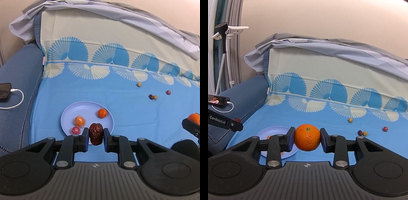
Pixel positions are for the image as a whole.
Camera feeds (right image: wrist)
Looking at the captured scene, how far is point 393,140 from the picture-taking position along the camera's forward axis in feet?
1.577

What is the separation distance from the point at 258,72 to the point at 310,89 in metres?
0.479

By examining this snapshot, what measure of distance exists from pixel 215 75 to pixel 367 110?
4.581 feet

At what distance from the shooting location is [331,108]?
31.24 inches

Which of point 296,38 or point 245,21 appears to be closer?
point 296,38

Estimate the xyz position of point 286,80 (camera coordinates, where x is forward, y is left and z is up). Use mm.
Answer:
(844, 164, 149)

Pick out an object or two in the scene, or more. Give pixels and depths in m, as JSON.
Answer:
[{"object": "blue sheet", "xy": [324, 120], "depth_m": 0.671}]

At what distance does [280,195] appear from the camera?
1.31 inches

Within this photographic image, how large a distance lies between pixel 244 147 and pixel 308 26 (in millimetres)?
1032

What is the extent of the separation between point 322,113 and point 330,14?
0.832 metres

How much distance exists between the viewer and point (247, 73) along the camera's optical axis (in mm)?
1119

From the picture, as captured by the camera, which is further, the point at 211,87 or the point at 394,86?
the point at 211,87

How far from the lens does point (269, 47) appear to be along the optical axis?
0.820 m

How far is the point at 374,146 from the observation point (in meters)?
0.073

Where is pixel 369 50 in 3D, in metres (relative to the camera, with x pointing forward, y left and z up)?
(0.738, -0.475, 0.385)

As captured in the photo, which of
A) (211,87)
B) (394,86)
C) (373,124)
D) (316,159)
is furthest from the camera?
(211,87)

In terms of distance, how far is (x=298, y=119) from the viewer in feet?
2.193

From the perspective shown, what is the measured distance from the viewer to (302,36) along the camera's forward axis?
80.8 cm
